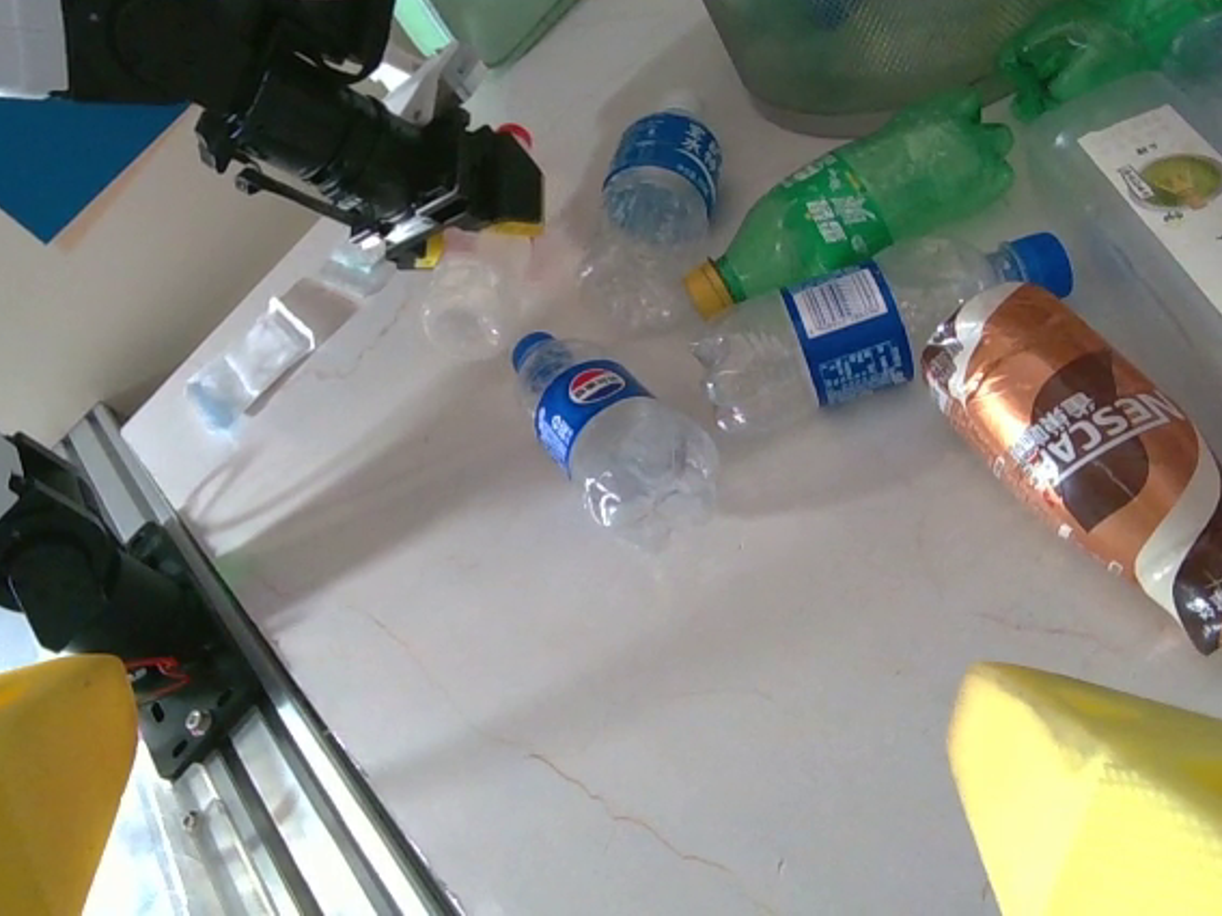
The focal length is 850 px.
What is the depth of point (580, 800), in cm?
34.3
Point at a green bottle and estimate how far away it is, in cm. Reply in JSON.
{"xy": [934, 167], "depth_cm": 39.5}
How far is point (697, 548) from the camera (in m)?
0.384
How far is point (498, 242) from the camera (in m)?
0.556
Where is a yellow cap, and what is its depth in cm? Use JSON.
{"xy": [710, 292], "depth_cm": 42.4}
